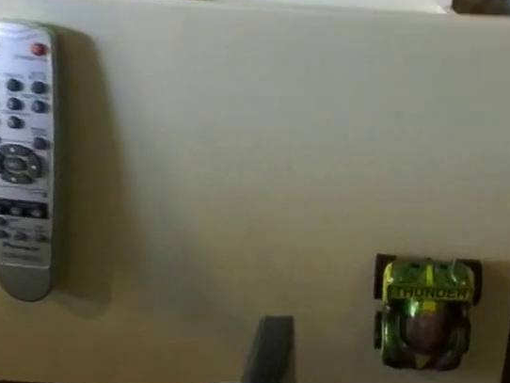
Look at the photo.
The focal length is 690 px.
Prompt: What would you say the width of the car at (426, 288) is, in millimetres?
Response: About 58mm

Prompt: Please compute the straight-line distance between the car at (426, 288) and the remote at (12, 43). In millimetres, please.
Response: About 277mm

